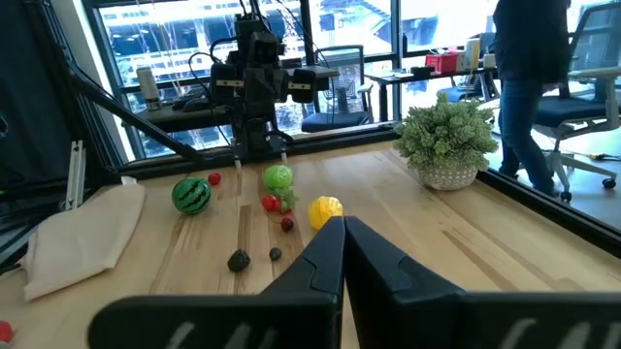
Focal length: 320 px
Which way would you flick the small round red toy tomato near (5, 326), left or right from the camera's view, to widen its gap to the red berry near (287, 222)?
left
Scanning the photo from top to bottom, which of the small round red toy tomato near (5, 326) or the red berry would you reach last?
the small round red toy tomato
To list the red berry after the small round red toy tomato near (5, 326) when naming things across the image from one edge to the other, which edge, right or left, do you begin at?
left
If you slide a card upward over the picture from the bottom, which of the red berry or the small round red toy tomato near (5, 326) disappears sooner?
the small round red toy tomato
